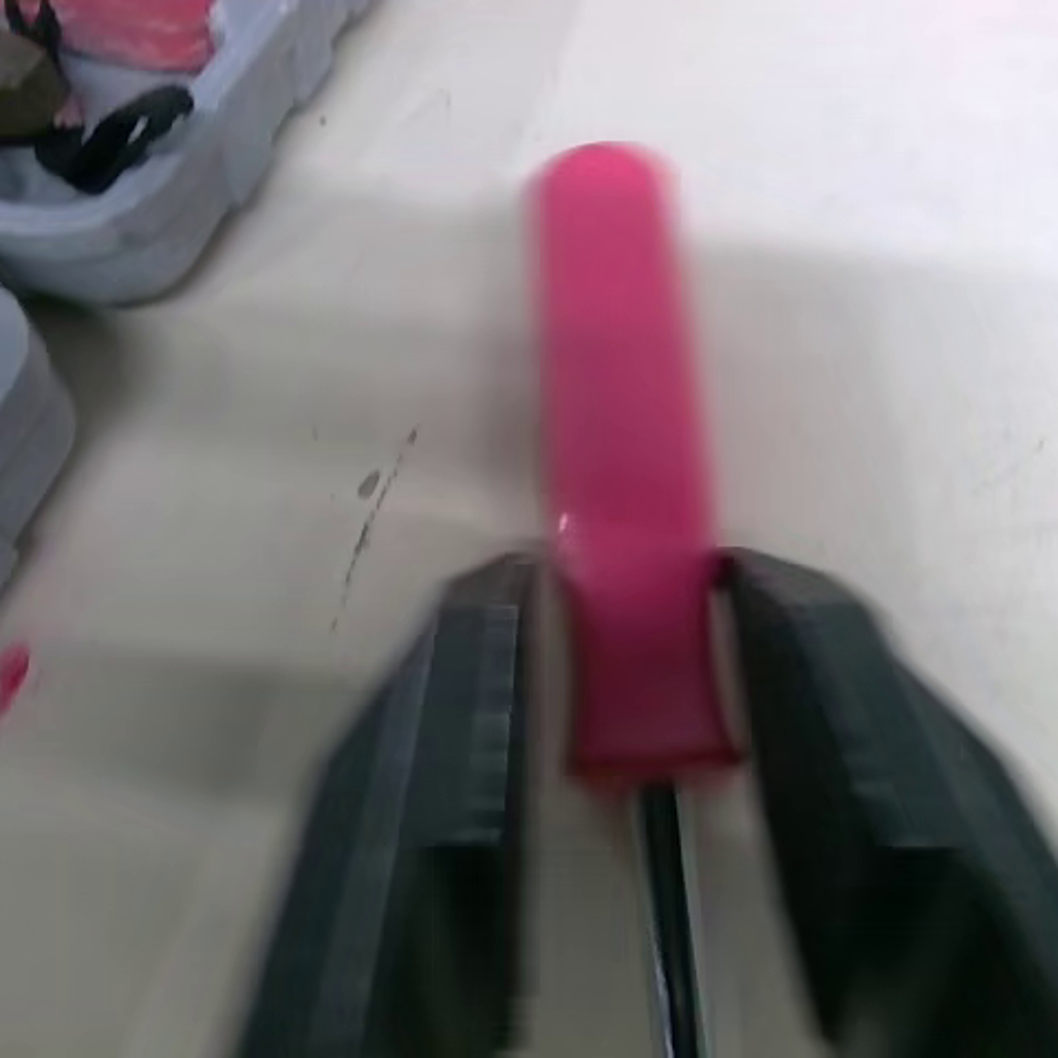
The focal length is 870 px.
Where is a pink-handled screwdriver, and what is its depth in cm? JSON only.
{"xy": [605, 353], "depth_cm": 10.8}
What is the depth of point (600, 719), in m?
0.091
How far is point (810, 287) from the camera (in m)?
0.133
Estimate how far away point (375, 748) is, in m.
0.066
